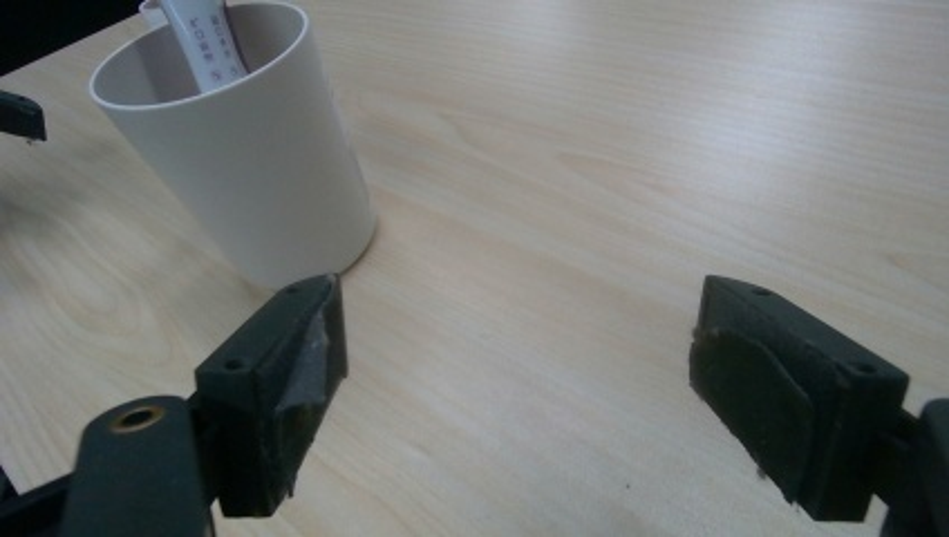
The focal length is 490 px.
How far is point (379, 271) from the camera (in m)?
0.220
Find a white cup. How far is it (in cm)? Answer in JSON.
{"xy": [242, 144], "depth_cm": 16.3}
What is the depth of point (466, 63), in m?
0.335
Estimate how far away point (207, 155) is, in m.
0.161
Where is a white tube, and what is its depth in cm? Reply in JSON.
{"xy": [202, 39], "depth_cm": 16.6}
